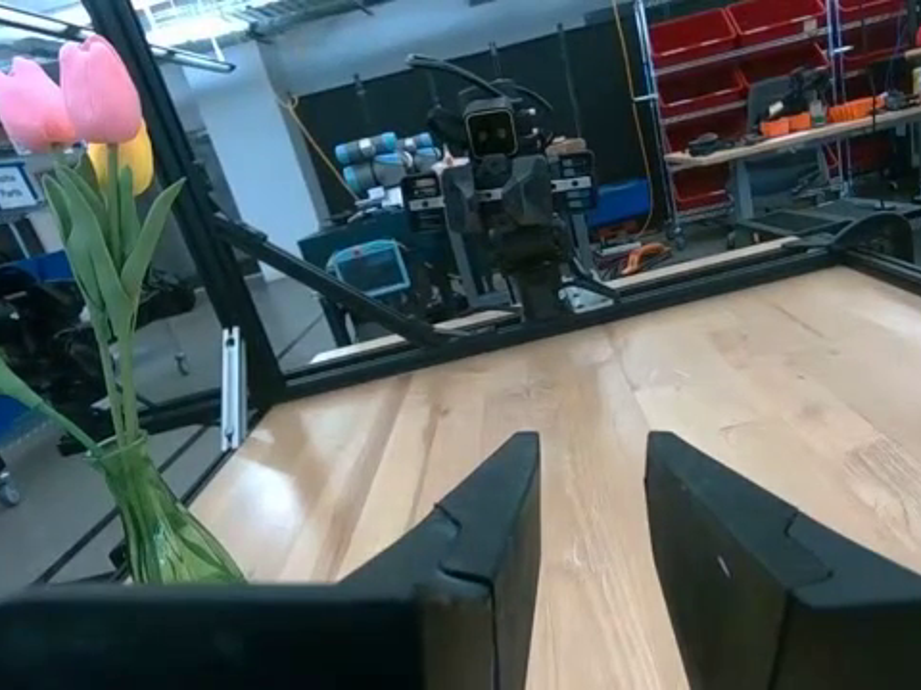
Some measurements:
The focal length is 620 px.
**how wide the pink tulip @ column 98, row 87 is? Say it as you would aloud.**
three centimetres

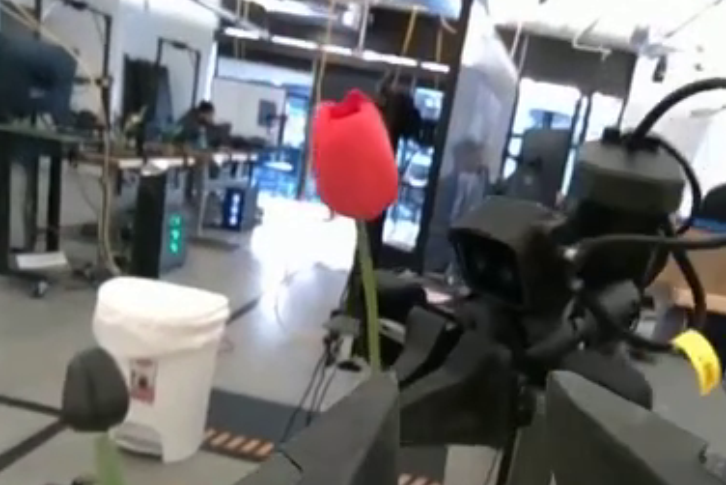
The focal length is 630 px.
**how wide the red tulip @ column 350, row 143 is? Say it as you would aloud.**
three centimetres

